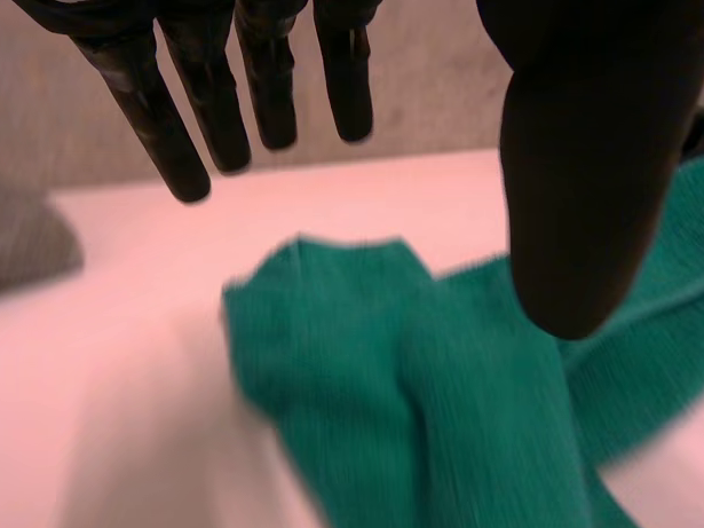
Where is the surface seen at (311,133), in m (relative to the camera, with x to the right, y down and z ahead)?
(-0.066, -0.215, 0.740)

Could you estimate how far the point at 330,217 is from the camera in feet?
1.73

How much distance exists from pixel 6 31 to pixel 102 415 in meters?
0.55

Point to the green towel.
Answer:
(418,402)

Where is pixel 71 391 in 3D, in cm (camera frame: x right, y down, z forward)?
(-16.6, 7.5, 26.2)

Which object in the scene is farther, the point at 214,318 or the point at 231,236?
the point at 231,236

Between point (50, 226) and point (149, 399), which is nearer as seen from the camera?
point (149, 399)

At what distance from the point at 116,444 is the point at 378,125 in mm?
666

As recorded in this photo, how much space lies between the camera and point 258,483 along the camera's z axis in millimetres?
210

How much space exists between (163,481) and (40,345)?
0.16m

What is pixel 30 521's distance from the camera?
0.19m

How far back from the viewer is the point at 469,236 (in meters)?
0.48

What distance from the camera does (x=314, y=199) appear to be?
586mm

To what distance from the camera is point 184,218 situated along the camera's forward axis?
52.7cm

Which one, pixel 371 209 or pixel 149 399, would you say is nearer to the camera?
pixel 149 399

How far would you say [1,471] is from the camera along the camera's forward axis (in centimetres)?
21.3

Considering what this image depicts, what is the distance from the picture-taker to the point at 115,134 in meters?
0.63

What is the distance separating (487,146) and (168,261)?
0.68m
